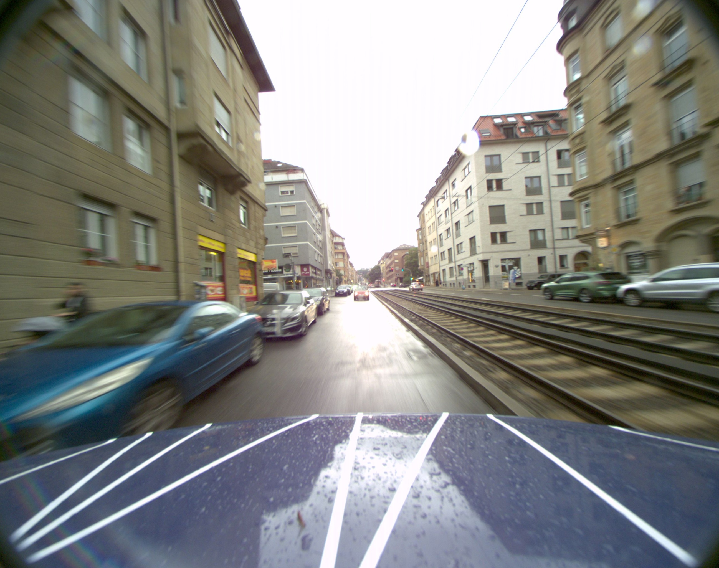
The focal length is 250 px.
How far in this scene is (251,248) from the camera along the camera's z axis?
15975 millimetres

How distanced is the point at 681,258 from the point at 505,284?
59.1 feet

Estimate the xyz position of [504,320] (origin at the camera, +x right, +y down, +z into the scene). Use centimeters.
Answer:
(545, 127, 955)

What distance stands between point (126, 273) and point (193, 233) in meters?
3.51

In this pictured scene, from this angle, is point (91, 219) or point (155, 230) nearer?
point (91, 219)

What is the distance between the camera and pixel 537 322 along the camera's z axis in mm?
9223

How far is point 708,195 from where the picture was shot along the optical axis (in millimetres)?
11572

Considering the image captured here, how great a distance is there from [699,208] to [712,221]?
2.60ft

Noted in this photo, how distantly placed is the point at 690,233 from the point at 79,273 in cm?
2427

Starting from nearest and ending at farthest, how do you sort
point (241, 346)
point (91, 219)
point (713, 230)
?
point (241, 346) → point (91, 219) → point (713, 230)

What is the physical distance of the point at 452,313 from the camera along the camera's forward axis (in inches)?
488

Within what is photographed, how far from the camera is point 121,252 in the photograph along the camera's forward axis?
285 inches

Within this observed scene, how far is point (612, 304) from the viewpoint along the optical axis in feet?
42.9

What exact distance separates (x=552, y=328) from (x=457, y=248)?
35921 millimetres

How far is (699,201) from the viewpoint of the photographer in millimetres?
11954

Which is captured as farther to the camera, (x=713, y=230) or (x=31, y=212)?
(x=713, y=230)

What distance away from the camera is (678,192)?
12.8 m

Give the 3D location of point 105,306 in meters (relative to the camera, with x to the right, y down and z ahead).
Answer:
(-6.72, 0.51, 6.66)

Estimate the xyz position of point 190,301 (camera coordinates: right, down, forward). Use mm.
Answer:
(-6708, 589, 9921)

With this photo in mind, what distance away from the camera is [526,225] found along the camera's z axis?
33.2 m

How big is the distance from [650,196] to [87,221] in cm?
2439

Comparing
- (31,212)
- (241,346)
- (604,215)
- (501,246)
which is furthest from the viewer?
(501,246)
